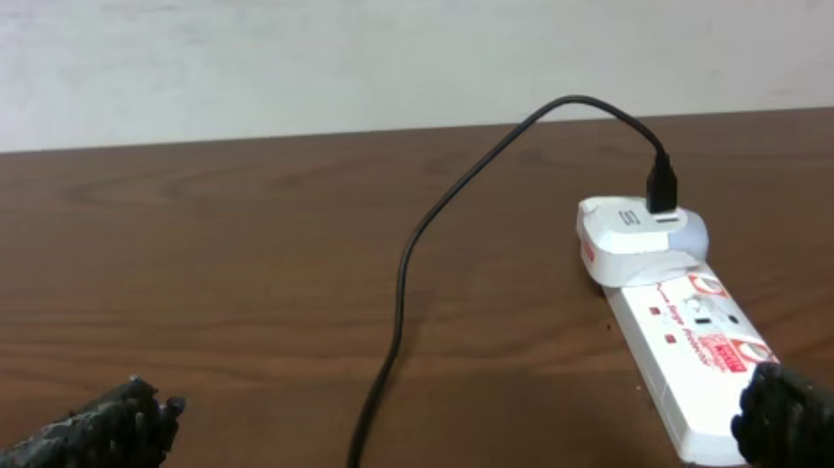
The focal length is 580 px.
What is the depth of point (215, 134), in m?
0.613
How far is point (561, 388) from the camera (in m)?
0.307
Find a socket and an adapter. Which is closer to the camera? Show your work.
Socket: at (695, 347), depth ≈ 29.1 cm
Adapter: at (629, 233), depth ≈ 33.2 cm
Compare the depths: 29.1 < 33.2
Closer to the camera: socket
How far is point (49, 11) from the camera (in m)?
0.542
